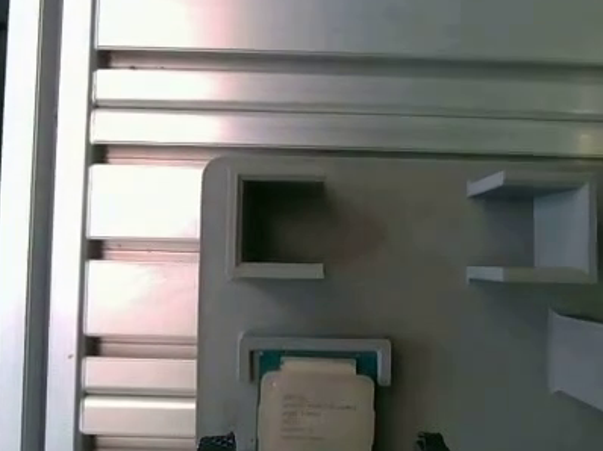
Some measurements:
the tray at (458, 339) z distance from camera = 243 millimeters
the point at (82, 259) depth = 247 millimeters
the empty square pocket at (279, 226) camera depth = 244 millimeters
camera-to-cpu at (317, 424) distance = 224 millimeters
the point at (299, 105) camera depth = 252 millimeters
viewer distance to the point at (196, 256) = 249 millimeters
